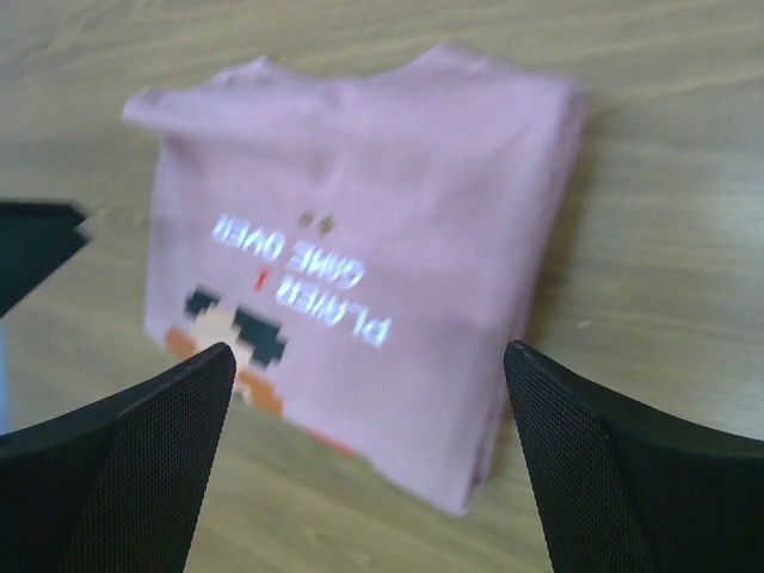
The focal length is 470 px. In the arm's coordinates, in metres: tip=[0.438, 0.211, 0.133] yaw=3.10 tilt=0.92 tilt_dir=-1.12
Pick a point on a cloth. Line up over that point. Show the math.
Cloth: pixel (351, 227)
Going straight down, the gripper lands at: (467, 315)
Error right in the image: about -0.069 m
Error up in the image: about 0.043 m
Image right, in the arm's axes = (cos(yaw), sin(yaw)) = (cos(3.10), sin(3.10)) = (-0.999, 0.042)
Image up, in the arm's axes = (-sin(yaw), cos(yaw)) = (-0.042, -0.999)
Move = error right * image right + error up * image up = -0.069 * (-0.999, 0.042) + 0.043 * (-0.042, -0.999) = (0.067, -0.046) m
Target = tip + move = (0.438, 0.211) + (0.067, -0.046) = (0.505, 0.165) m
Length of the move = sqrt(0.067^2 + (-0.046)^2) = 0.081 m
Lined up before the move (within 0.02 m)? 0.081 >= 0.02, so no
